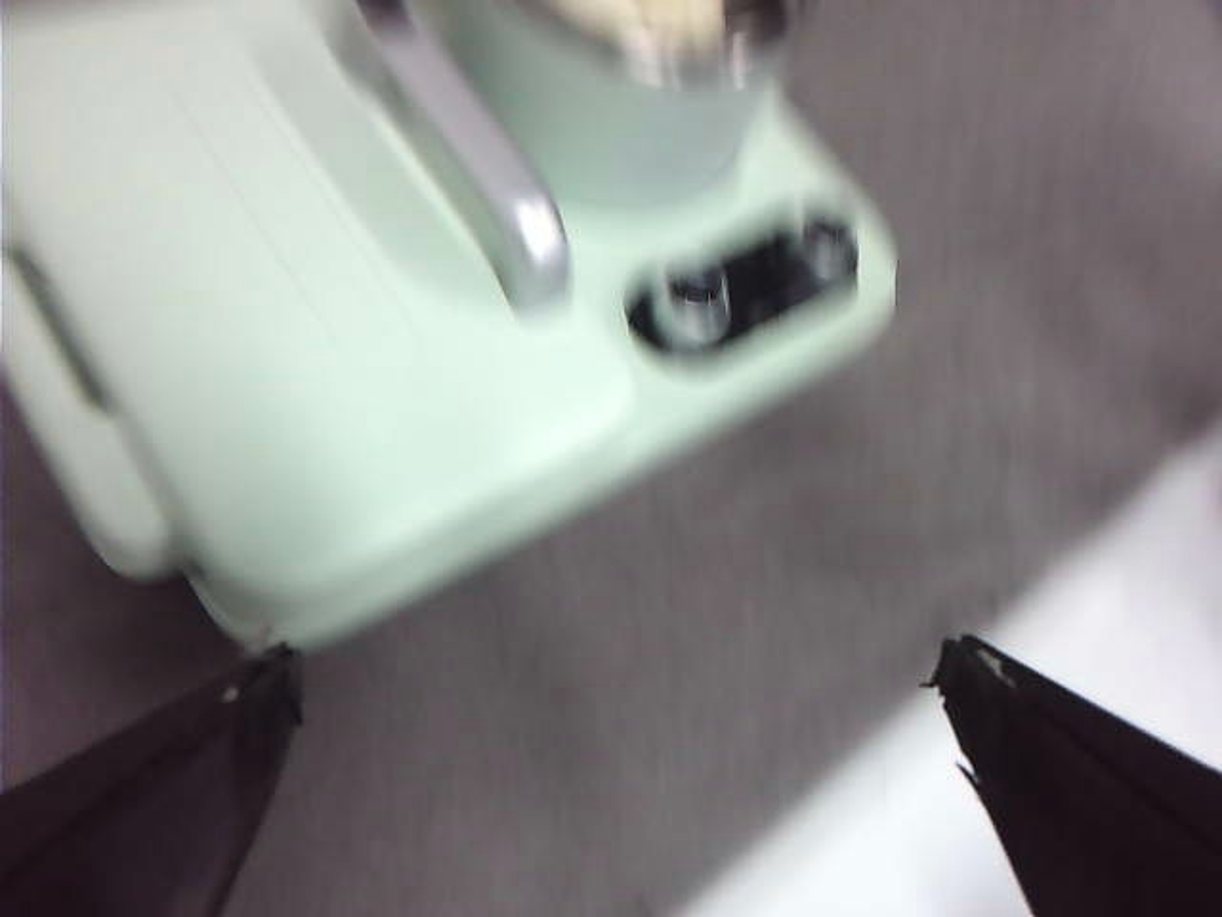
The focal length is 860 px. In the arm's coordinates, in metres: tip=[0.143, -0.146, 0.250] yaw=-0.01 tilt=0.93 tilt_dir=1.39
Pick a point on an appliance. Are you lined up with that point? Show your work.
Appliance: at (325, 348)
Spot straight below the gripper: (487, 873)
Gap right in the picture ≈ -0.077 m
Gap up in the picture ≈ 0.150 m
Picture right, in the arm's axes = (cos(yaw), sin(yaw)) = (cos(-0.01), sin(-0.01)) = (1.000, -0.010)
Picture up, in the arm's axes = (-sin(yaw), cos(yaw)) = (0.010, 1.000)
Move = gap right × picture right + gap up × picture up = -0.077 × (1.000, -0.010) + 0.150 × (0.010, 1.000) = (-0.075, 0.151) m
Goal = tip + move = (0.143, -0.146) + (-0.075, 0.151) = (0.068, 0.005) m
Distance to move = √((-0.075)² + 0.151²) = 0.169 m
Lined up (within 0.02 m)? 0.169 ≥ 0.02, so no
